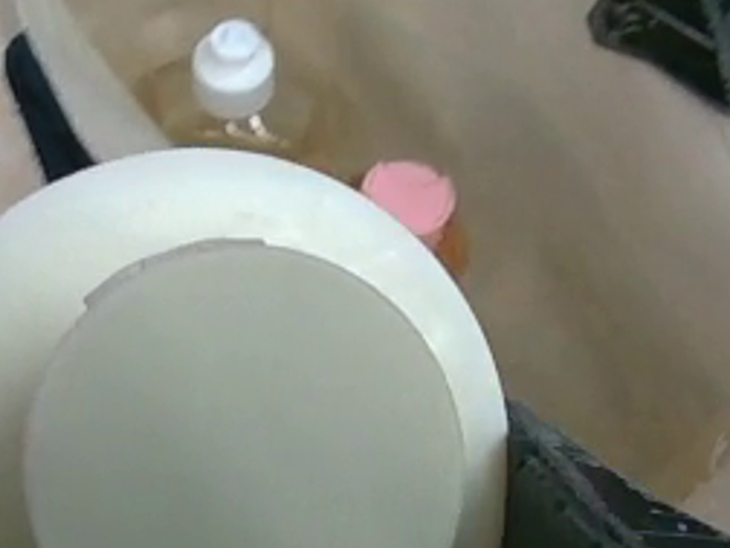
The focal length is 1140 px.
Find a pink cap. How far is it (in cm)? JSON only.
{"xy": [412, 192], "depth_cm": 37.3}
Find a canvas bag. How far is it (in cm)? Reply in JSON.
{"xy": [702, 294], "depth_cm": 38.8}
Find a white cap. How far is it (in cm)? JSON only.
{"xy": [233, 65], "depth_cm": 41.5}
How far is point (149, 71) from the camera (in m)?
0.50
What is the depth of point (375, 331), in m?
0.10
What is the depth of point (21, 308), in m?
0.12
